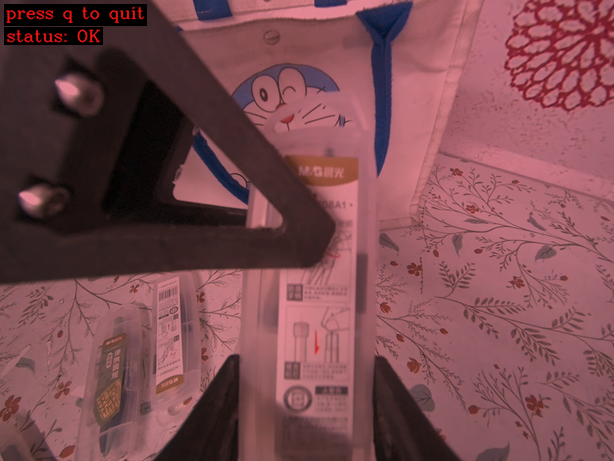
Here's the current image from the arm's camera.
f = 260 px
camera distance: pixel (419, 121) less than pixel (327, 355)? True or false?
False
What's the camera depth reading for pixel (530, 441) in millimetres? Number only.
206
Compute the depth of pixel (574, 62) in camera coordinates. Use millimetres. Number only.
322
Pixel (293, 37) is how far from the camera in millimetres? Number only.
188
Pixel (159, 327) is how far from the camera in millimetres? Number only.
265
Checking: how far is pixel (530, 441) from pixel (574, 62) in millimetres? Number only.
406
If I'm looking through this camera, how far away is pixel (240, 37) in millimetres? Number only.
185
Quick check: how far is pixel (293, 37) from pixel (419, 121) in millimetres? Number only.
147
